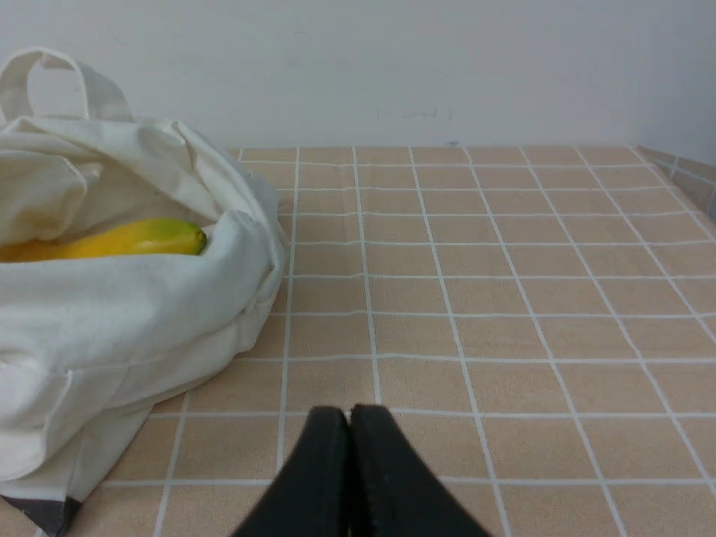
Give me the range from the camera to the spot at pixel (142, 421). Depth: 32.0 cm.
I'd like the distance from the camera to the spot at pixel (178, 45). Approximately 54.6 cm.
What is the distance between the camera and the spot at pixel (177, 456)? 31.1 cm, roughly.
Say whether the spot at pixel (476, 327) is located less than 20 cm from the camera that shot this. No.
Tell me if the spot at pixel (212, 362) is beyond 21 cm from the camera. Yes.
